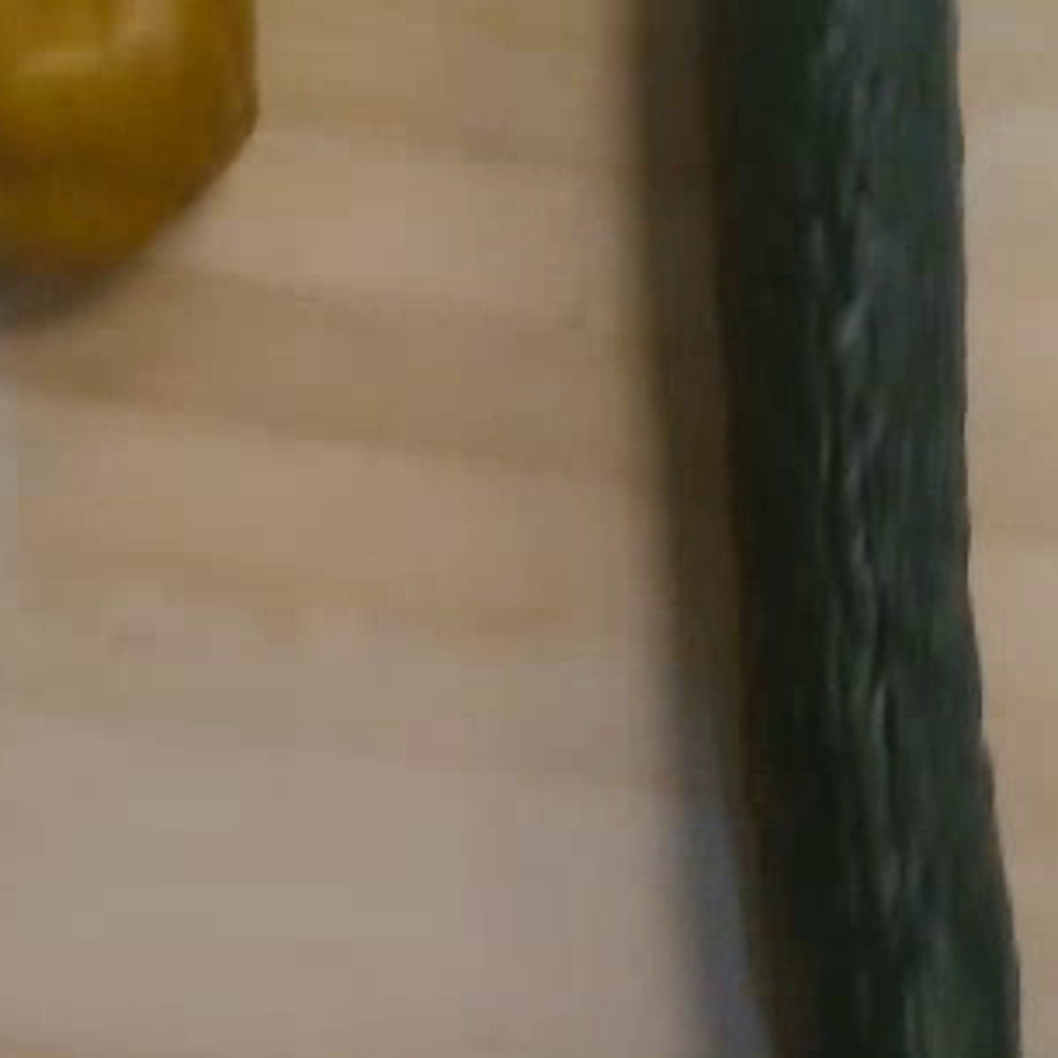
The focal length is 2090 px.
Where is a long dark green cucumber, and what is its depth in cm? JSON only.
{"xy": [889, 945], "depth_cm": 29.4}
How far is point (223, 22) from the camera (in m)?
0.294
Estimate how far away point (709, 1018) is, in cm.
32.0
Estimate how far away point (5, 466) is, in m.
0.320
